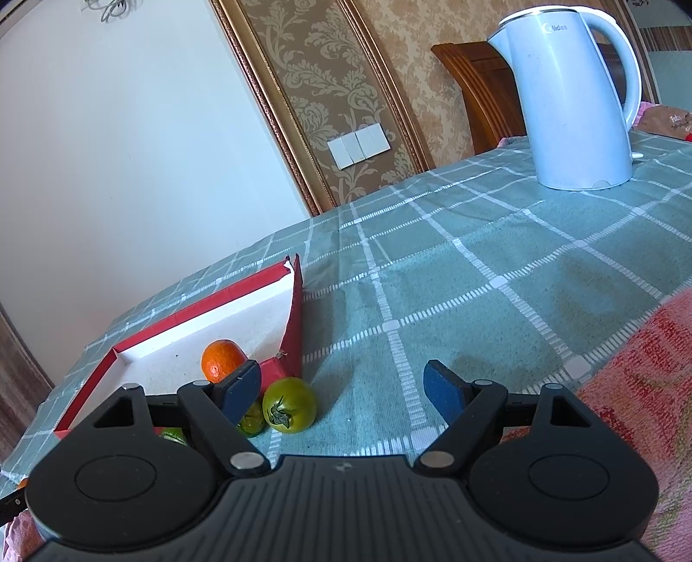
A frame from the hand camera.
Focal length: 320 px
Q1. What's the distance from my viewpoint to the surface at (x=361, y=163) (centimeters)? Just the number.
A1. 88.8

Q2. What's the camera's distance to the surface at (x=471, y=298) (centimeters)? Just the number.
A2. 22.7

Q3. Need the farther of the surface at (x=132, y=125) and the surface at (x=169, y=371) from the camera.
A3. surface at (x=132, y=125)

